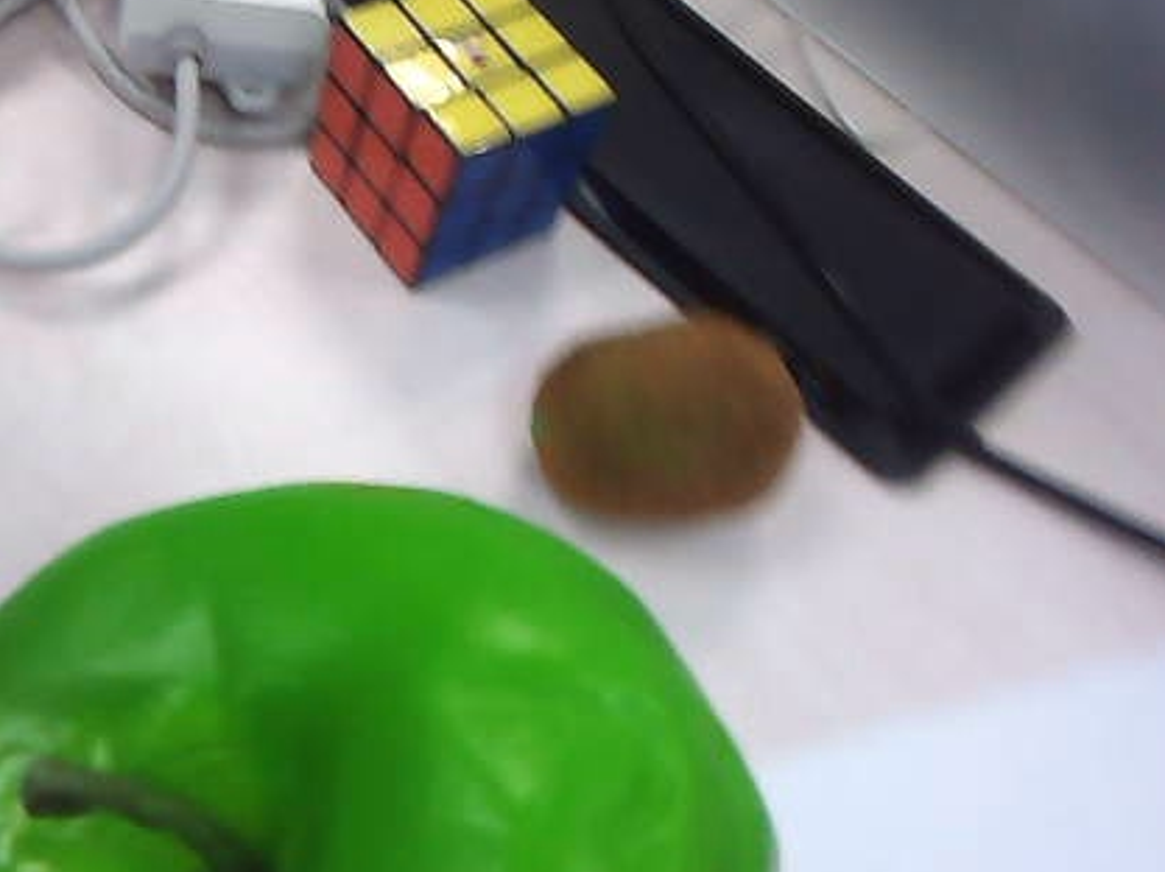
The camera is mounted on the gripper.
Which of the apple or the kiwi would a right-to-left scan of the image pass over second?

the apple

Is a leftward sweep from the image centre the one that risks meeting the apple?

yes

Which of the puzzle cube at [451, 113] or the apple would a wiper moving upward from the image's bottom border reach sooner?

the apple

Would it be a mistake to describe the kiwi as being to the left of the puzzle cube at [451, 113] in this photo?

yes

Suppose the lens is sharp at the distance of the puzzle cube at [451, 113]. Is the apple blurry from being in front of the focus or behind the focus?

in front of the focus

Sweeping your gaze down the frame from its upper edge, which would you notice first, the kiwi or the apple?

the kiwi

